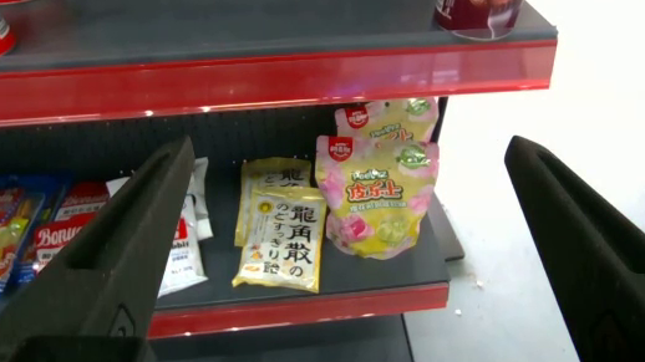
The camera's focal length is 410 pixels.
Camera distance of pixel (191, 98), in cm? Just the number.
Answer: 31.1
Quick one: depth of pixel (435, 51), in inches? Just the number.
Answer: 12.7
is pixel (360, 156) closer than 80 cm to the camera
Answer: yes
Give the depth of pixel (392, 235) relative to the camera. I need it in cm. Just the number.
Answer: 67.0
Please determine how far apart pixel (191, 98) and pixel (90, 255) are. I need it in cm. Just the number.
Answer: 24.8
